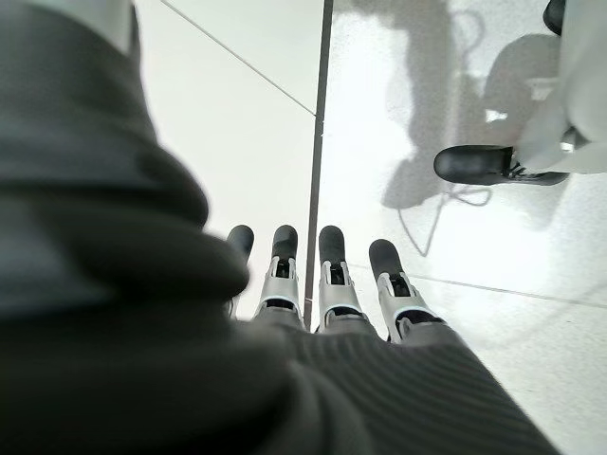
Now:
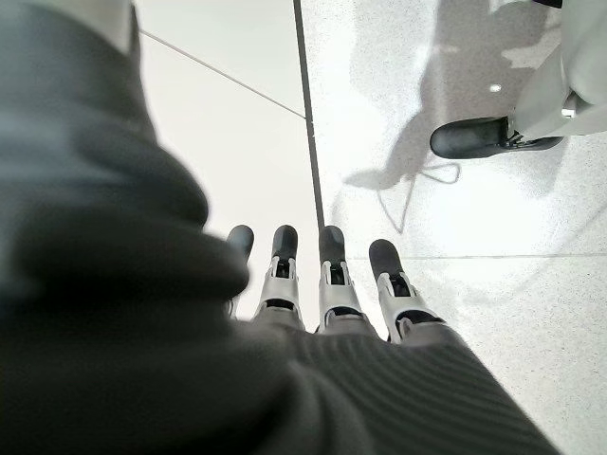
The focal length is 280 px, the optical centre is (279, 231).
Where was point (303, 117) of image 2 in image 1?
[313, 113]
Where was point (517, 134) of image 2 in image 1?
[519, 165]
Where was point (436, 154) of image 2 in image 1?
[438, 174]
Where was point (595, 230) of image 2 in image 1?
[582, 277]
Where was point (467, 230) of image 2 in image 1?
[455, 255]
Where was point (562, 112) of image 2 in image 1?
[561, 146]
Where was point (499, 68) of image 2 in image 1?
[516, 99]
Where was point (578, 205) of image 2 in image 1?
[570, 249]
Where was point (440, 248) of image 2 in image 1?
[426, 269]
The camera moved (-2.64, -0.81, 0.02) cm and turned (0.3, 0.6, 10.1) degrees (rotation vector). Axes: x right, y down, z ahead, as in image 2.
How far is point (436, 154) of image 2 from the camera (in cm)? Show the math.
In image 1: (438, 174)
Lens distortion: small
Corrected for the turn = (438, 174) rotated by (-0.3, -0.6, -10.1) degrees = (422, 149)
Shift in x = 422 - 436 = -14 px
Pixels from centre = 422 - 279 = 143 px
Depth = (focal length × move right - pixels from centre × move ahead) / shift = (280 × (-2.64) - 143 × 0.02) / (-14) = (-739.2 - 2.86) / (-14) = -742.06 / (-14) = 53.0 cm
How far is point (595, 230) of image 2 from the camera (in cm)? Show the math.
In image 1: (582, 277)
Lens distortion: too large to triangulate
Depth ≈ 44.7 cm
